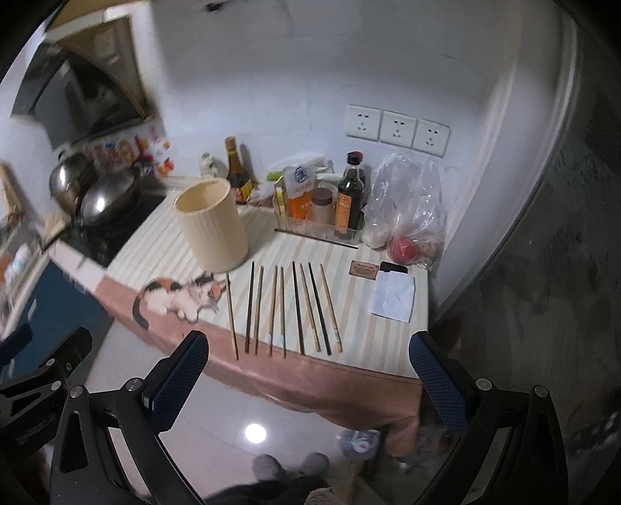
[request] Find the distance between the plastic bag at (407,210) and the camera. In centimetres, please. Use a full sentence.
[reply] The camera sees the plastic bag at (407,210) at a depth of 53 cm.
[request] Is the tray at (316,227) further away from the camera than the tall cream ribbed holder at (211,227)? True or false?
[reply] True.
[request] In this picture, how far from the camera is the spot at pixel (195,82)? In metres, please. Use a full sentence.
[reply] The spot at pixel (195,82) is at a depth of 0.48 m.
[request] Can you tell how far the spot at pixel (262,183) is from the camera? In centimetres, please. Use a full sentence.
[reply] Relative to the camera, the spot at pixel (262,183) sits at a depth of 74 cm.
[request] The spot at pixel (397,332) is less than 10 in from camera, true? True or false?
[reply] False.
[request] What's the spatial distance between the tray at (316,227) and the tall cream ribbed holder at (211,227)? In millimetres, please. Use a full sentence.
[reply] The tall cream ribbed holder at (211,227) lies at a distance from the tray at (316,227) of about 269 mm.
